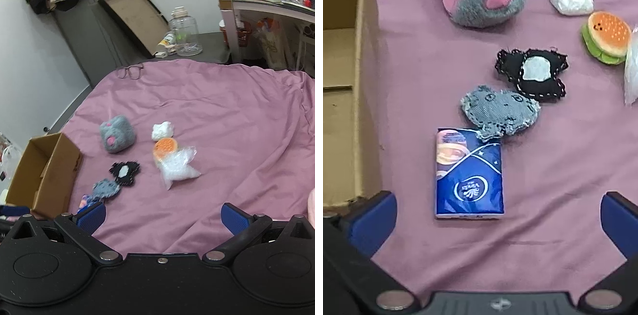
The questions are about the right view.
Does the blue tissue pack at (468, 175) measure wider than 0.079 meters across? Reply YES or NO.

NO

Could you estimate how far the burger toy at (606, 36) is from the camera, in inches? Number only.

13.5

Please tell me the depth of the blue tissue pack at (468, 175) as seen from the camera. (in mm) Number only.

267

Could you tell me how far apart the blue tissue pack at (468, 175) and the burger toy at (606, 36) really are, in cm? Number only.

19.5

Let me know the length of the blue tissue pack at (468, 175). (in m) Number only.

0.071

